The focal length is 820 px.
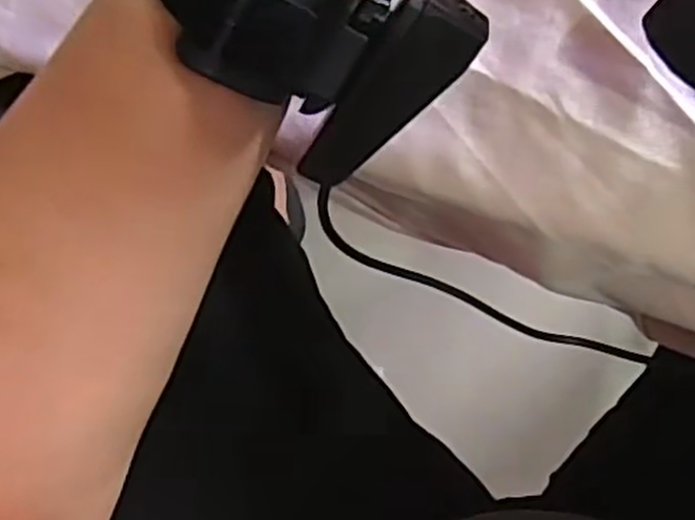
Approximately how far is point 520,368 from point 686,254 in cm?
49.6

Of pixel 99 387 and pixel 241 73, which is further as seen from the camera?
pixel 99 387

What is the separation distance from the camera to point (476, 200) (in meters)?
0.302

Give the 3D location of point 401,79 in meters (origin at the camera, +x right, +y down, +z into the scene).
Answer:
(0.016, -0.054, 0.243)

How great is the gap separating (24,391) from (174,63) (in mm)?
104

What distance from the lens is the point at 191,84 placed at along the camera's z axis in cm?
21.7

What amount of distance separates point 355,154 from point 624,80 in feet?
0.335

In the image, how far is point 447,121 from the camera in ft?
0.975

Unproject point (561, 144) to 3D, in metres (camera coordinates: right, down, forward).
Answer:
(0.078, -0.042, 0.289)

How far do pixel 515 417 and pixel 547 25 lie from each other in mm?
545

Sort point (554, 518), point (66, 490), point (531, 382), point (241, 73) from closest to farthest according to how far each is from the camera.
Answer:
point (241, 73), point (66, 490), point (554, 518), point (531, 382)

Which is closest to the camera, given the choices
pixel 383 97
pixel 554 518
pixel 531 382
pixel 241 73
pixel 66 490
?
pixel 241 73

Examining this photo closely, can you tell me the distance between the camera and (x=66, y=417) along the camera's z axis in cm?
25.7

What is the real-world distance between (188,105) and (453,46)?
0.258 feet

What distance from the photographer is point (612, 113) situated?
283 mm

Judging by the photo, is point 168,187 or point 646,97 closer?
point 168,187

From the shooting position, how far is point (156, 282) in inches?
9.83

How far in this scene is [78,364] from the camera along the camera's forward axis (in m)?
0.250

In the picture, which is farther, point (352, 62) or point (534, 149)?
point (534, 149)

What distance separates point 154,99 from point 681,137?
179mm

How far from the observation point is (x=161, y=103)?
0.217m

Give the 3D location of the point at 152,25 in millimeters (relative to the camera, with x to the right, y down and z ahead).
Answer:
(-49, -60, 213)

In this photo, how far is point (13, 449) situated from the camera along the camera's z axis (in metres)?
0.257
